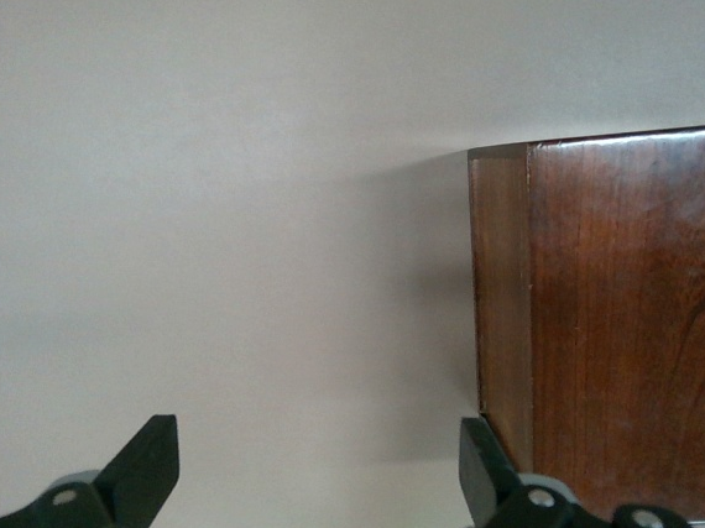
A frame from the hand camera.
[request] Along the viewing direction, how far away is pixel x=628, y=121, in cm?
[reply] 56 cm
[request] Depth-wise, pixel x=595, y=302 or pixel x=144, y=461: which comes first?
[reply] pixel x=144, y=461
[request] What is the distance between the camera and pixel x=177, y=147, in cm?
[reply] 58 cm
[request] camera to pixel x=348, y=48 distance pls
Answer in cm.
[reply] 55 cm
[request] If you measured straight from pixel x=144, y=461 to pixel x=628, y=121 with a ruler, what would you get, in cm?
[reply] 62 cm
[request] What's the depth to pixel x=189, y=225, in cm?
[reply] 60 cm
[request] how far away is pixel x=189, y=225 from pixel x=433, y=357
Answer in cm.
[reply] 36 cm
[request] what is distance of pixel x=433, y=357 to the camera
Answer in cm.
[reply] 63 cm
